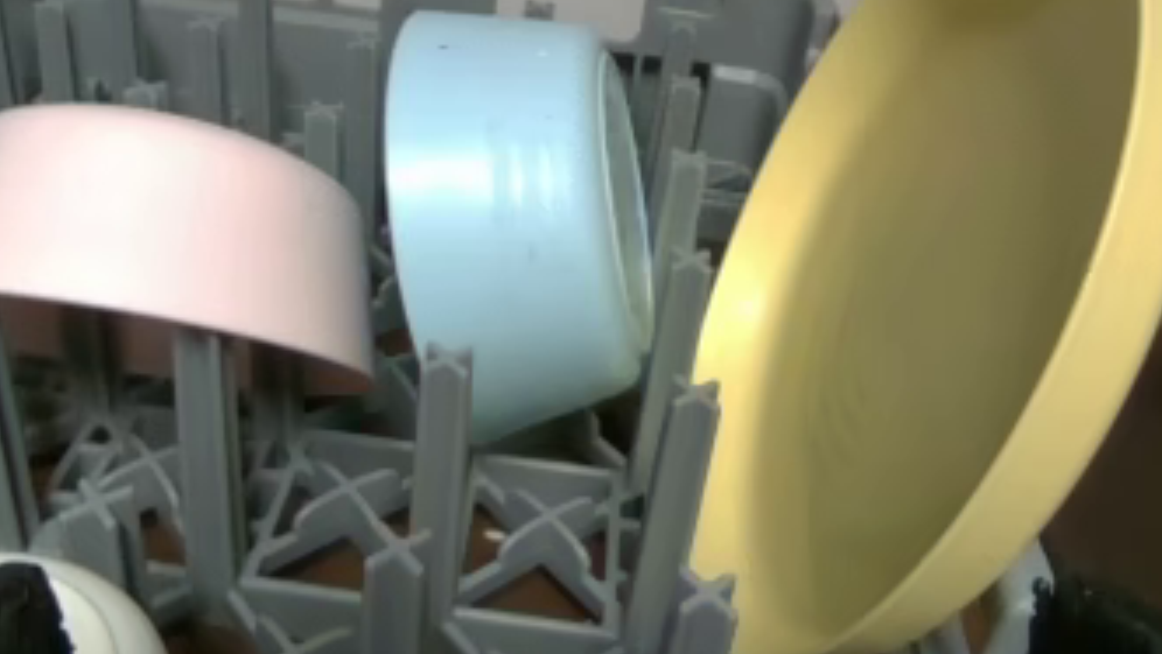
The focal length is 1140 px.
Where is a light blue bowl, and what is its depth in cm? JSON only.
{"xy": [516, 194], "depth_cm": 26.2}
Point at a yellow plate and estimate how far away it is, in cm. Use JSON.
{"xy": [953, 253], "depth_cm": 27.0}
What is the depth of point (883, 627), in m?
0.197
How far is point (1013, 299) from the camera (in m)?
0.237
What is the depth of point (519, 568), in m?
0.299
